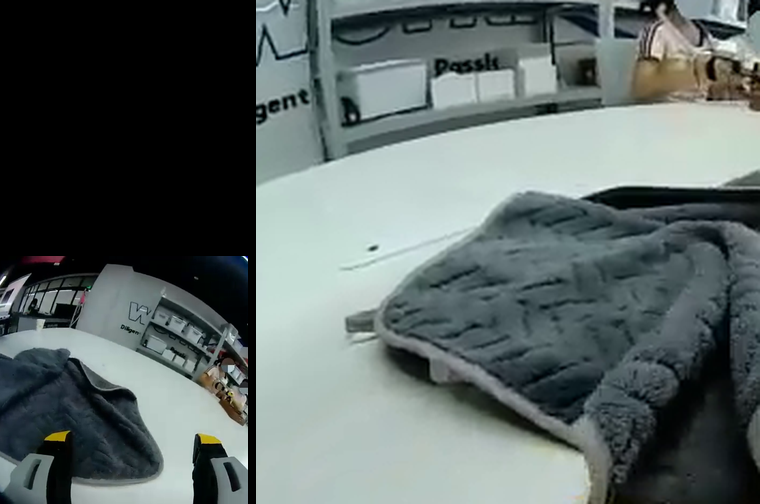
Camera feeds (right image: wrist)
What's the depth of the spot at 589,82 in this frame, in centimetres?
304.9 cm
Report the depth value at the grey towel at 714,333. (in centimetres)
16.1 cm
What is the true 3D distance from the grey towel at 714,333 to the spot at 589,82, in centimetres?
317.9 cm
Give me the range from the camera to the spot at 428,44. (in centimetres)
252.8 cm
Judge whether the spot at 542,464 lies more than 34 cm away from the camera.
no
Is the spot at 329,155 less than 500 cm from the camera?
yes
